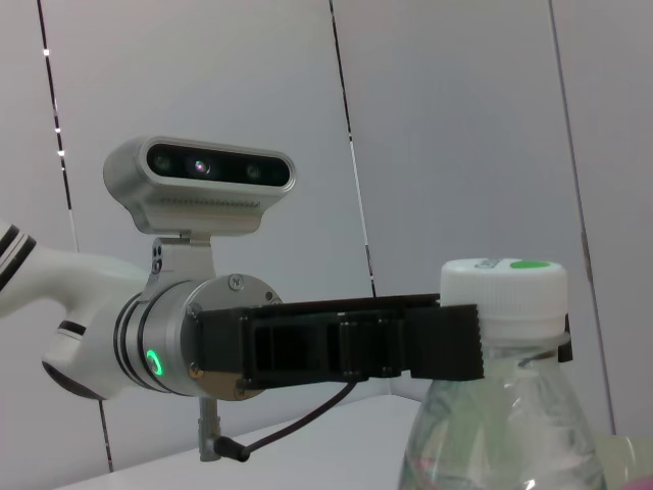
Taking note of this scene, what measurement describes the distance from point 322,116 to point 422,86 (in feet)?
0.65

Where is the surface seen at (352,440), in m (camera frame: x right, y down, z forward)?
(0.023, 0.233, 0.743)

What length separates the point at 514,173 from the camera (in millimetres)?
652

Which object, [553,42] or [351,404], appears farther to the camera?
[351,404]

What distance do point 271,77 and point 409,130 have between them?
0.732ft

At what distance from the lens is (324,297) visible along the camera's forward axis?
0.91 metres

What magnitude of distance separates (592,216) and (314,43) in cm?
51.3

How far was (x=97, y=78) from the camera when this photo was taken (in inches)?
30.92

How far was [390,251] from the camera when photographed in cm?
88.7

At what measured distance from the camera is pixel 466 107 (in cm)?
70.4

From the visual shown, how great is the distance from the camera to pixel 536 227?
637 millimetres

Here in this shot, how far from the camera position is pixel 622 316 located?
0.56m

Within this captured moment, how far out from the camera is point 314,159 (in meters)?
0.91

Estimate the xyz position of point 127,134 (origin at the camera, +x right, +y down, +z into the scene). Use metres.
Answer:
(-0.265, -0.144, 0.799)

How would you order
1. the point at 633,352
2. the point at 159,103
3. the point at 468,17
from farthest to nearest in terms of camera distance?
the point at 159,103
the point at 468,17
the point at 633,352

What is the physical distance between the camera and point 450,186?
2.454 feet

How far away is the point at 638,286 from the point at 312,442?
0.41m

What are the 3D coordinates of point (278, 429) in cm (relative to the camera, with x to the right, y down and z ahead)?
(-7.6, 25.1, 85.1)

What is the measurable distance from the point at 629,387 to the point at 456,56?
0.39m

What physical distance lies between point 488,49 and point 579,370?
13.54 inches

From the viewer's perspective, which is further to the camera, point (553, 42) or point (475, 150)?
point (475, 150)

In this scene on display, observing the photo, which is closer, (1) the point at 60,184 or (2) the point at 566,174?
(2) the point at 566,174

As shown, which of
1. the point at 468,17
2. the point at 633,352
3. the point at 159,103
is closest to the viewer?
the point at 633,352
